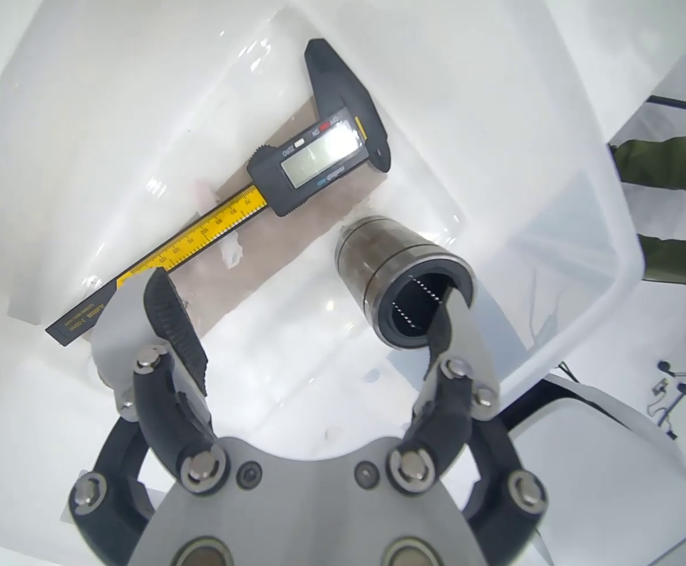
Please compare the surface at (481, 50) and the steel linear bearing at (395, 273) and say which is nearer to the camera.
the steel linear bearing at (395, 273)
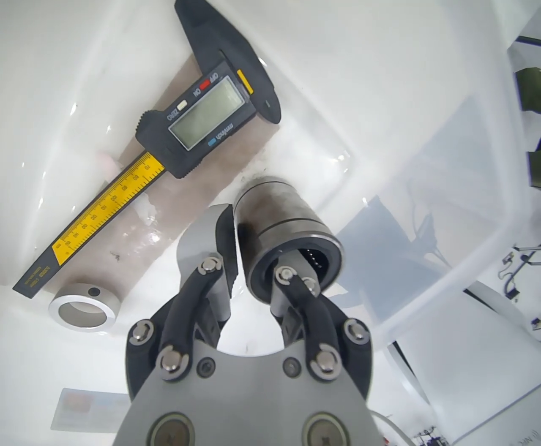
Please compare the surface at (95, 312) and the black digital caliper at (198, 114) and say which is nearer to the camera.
the black digital caliper at (198, 114)
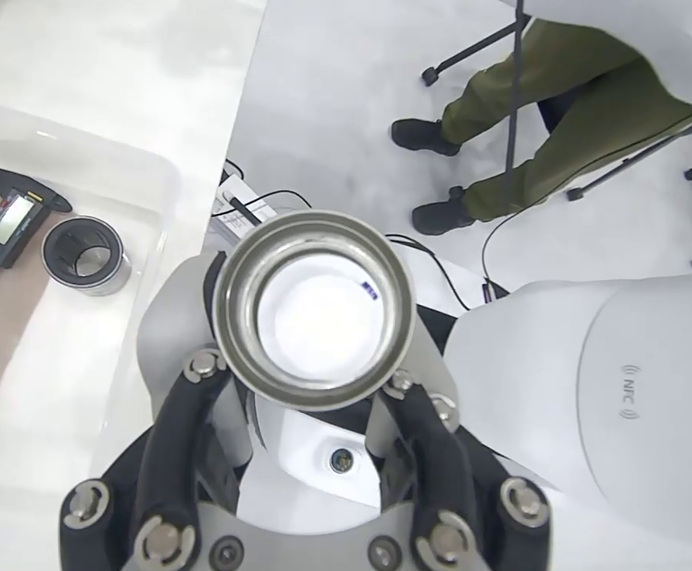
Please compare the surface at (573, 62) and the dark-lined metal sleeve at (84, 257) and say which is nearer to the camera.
the dark-lined metal sleeve at (84, 257)
